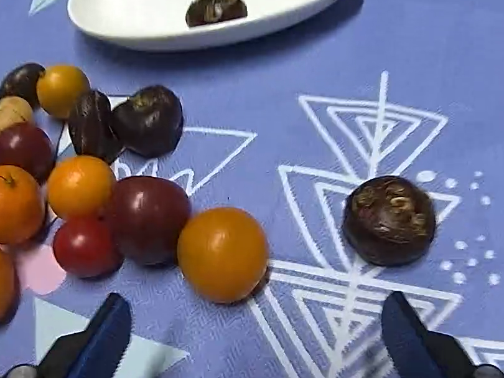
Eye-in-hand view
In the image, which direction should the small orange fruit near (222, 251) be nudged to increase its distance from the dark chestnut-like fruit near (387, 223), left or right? left
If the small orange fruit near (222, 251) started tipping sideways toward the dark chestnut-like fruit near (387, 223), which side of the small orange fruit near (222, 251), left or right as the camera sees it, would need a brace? right
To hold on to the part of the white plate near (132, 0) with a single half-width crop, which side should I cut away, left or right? right
